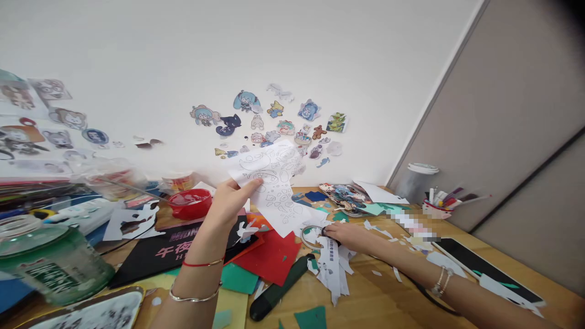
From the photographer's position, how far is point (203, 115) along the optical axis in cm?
48.6

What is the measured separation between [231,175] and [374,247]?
1.120ft

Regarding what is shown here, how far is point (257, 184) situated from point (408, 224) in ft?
1.814

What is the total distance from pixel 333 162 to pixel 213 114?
0.537 metres

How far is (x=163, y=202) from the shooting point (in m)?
0.481

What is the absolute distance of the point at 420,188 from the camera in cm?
61.0

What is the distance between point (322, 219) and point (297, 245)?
5.73 inches

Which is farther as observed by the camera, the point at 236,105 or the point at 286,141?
the point at 236,105

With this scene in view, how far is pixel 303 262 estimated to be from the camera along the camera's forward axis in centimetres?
32.1

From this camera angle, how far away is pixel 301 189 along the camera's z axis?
27.48 inches

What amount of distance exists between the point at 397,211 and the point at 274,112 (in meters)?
0.663

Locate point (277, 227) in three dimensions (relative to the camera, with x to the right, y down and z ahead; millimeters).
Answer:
(-26, 146, 254)

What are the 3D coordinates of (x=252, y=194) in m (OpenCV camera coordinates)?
(-0.073, 0.071, 0.263)

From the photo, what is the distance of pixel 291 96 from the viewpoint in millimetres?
499

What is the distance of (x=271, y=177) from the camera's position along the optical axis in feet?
0.923

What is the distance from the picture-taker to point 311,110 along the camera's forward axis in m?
0.535

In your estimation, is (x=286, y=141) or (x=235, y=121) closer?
(x=286, y=141)

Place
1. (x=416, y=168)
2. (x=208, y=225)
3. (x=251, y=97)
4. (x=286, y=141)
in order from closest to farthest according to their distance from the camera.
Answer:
(x=208, y=225)
(x=286, y=141)
(x=251, y=97)
(x=416, y=168)

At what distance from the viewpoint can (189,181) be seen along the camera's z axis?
1.753 ft

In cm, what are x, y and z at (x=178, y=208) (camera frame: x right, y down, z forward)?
(-31.5, 16.0, 39.9)

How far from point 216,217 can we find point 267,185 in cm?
10.3

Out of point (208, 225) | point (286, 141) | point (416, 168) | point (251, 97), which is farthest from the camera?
point (416, 168)

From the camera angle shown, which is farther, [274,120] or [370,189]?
[370,189]
